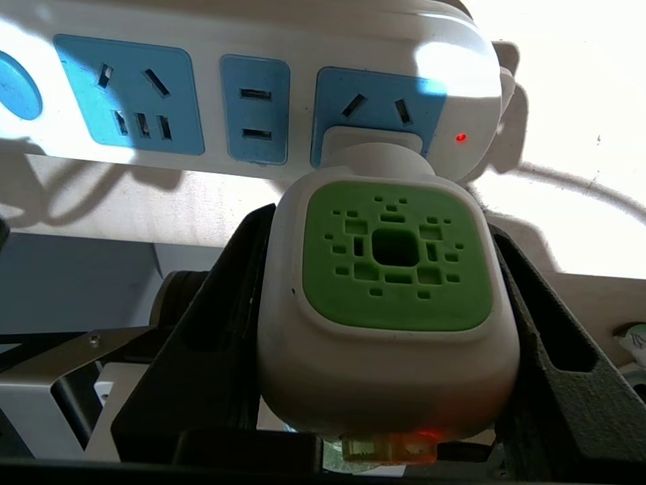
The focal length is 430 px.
[request] How far is the spot at 54,277 from me, looking through this camera in centimetres? Digits only.
[reply] 110.3
[request] Depth estimate for the spot at 531,91, please. [centimetres] Digits only.
[reply] 15.8
[request] Find the distance between the spot at 198,70 and the camera. [centimetres] Digits only.
[reply] 13.2
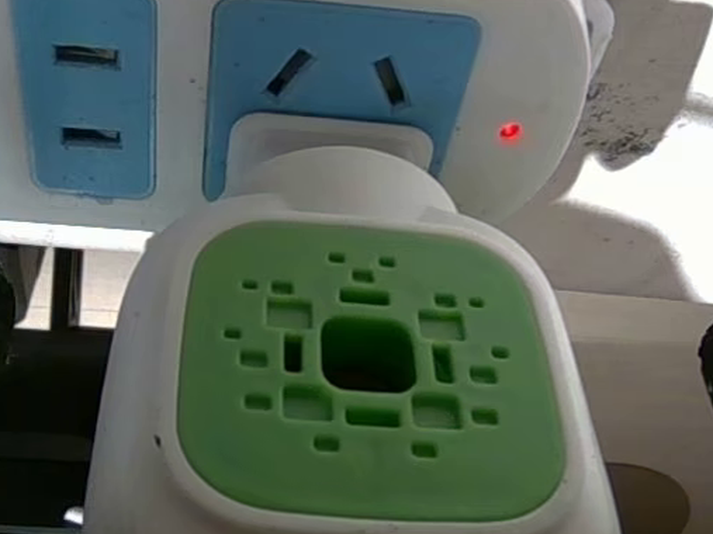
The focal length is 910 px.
[request] How far is the spot at 191,45 from me, looking through this camera in centimetres? Digits only.
[reply] 13.1
[request] Depth estimate for the spot at 232,142, please. [centimetres] Digits only.
[reply] 13.6
[request] Find the distance between the spot at 343,124 and the camera. [centimetres] Digits only.
[reply] 13.5
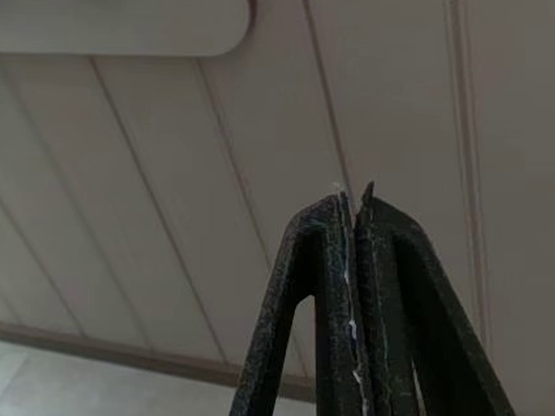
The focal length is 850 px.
[request] How far is the spot at 222,61 from me, looking through this camera in centimetres? Digits only.
[reply] 71.6
[request] Depth estimate for the spot at 152,235, please. [centimetres] Digits only.
[reply] 94.7
[request] Find the distance between the spot at 135,29 and the camera. [centimetres] Digits only.
[reply] 71.2
